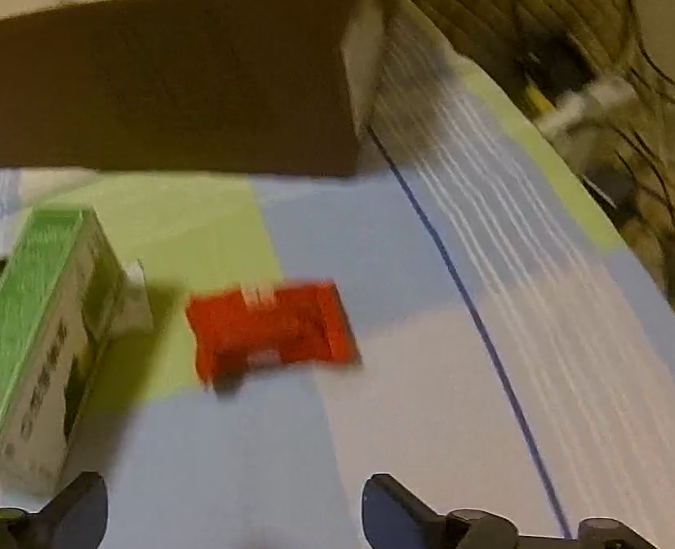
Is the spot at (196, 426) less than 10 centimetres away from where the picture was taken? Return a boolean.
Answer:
false
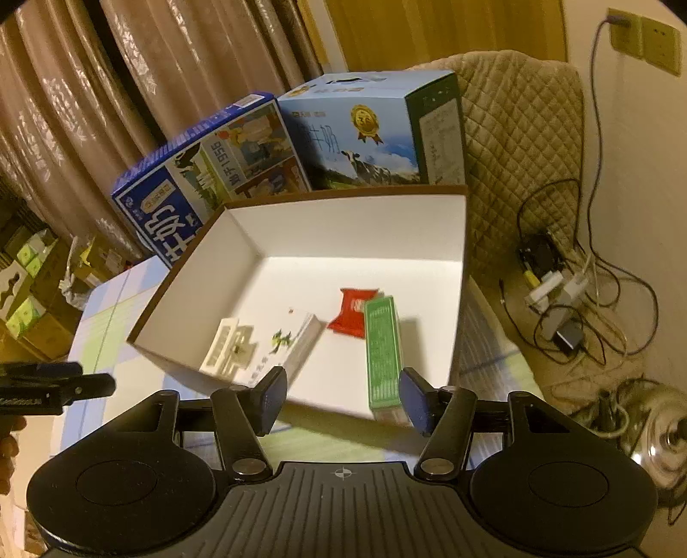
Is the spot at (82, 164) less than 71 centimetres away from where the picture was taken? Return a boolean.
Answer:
false
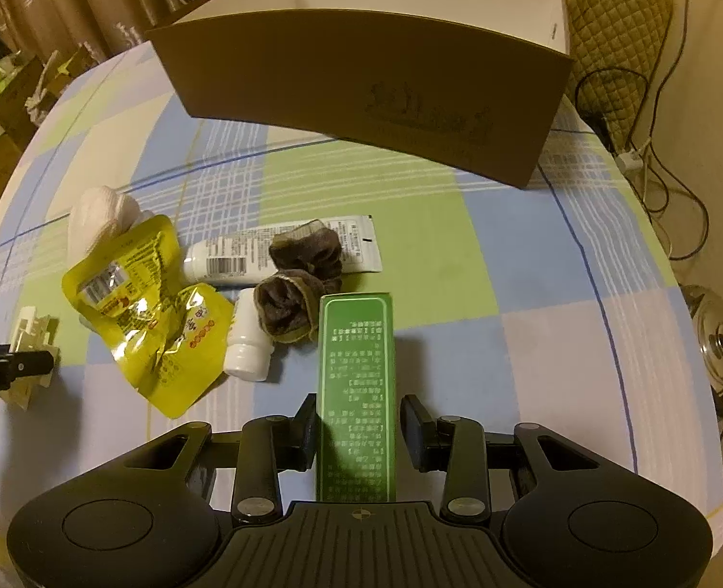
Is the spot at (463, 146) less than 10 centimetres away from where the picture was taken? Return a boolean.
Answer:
false
